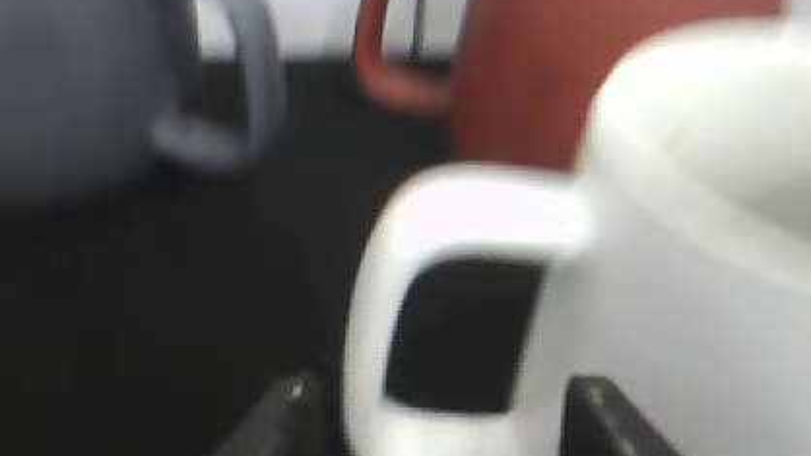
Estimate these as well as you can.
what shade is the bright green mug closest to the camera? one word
white

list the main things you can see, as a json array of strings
["white mug", "red mug", "gray mug", "black surface", "dark gripper fingers"]

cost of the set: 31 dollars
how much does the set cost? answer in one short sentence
the set costs 31 dollars.

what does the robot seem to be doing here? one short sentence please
it seems to be reaching for a mug by its handle.

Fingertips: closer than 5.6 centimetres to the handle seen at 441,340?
Nope

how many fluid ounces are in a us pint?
16 fluid ounces

